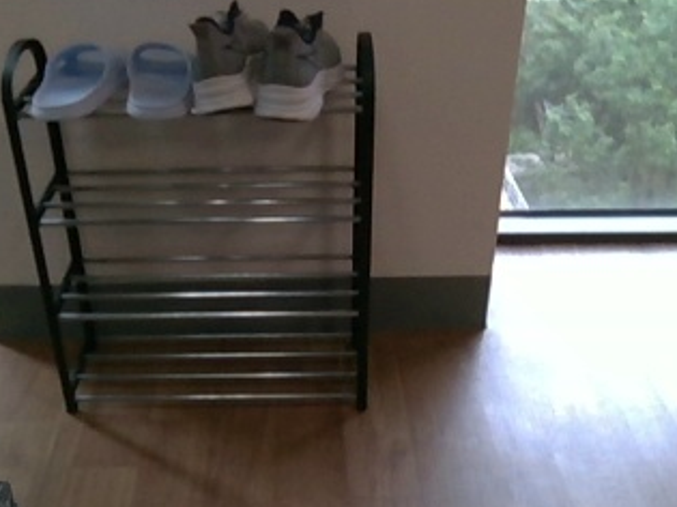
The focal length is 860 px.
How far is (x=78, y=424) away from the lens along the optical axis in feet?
4.082

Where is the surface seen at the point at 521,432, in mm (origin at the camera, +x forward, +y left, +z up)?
(1254, -269, -265)

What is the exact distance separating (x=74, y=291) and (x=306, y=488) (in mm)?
538

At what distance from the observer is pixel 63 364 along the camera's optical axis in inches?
50.35

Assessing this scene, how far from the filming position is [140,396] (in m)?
1.300

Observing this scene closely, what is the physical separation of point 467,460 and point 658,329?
0.512m

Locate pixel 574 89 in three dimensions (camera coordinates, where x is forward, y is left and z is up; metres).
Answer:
(1.705, -0.457, 0.316)

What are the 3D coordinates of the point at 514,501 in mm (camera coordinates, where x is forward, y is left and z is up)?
(1128, -235, -332)

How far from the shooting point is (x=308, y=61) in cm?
114.7

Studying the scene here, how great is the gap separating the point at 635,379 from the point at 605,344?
0.099 meters

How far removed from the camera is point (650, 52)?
1.681 meters

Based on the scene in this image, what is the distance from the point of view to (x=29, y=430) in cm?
123.1

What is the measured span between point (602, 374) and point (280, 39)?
733mm

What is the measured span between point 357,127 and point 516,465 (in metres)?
0.538

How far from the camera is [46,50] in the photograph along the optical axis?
48.17 inches

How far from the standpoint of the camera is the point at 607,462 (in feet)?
3.933

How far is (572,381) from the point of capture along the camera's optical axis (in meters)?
1.366
